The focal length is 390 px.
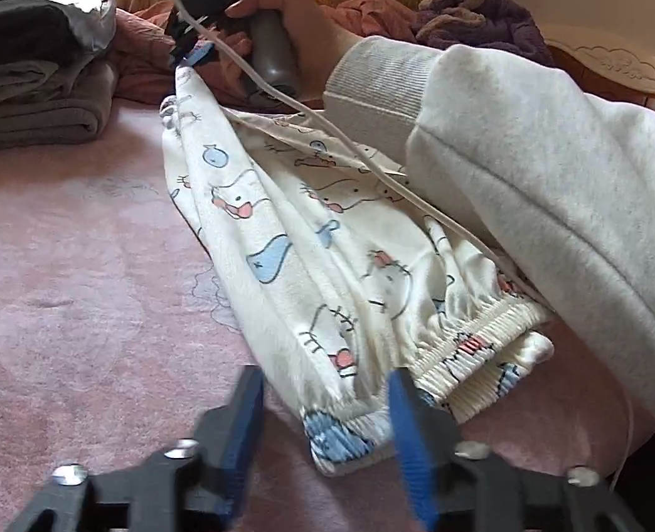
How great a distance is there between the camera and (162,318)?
14.6 cm

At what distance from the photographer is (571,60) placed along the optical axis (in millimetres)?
1120

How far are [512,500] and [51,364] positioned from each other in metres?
0.146

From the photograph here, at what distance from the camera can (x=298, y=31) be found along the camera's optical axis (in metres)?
0.223

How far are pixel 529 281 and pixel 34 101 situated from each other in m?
0.430

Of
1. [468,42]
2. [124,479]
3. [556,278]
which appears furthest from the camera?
[468,42]

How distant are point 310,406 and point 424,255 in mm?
107

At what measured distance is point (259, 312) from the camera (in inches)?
5.38

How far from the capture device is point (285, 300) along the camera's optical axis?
140 mm

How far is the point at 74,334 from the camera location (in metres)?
0.125

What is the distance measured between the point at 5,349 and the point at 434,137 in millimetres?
237

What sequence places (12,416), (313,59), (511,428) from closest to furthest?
(12,416) < (511,428) < (313,59)

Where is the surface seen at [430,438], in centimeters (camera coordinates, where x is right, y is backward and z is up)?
(2.4, -8.1, -4.0)

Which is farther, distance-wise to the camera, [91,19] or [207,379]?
[91,19]

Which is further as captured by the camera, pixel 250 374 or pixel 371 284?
pixel 371 284

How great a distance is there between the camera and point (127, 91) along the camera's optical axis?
470mm

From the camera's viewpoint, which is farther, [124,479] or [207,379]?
[207,379]

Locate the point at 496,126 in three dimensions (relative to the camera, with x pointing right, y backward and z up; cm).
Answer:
(9.2, -18.6, 7.7)

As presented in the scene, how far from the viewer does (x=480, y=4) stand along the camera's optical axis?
759mm

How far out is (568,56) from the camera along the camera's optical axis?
1.134 meters

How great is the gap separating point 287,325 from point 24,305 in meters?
0.115

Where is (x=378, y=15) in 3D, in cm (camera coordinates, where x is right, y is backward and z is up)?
(13.3, -83.6, 64.5)

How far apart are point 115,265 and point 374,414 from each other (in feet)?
0.442
